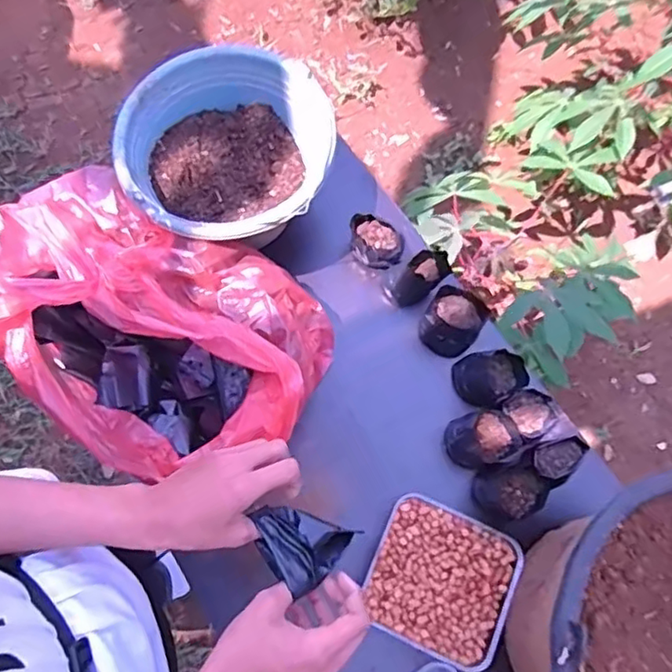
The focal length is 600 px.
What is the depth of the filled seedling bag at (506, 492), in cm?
69.9
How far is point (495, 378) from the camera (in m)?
0.71
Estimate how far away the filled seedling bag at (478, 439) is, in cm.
71.9
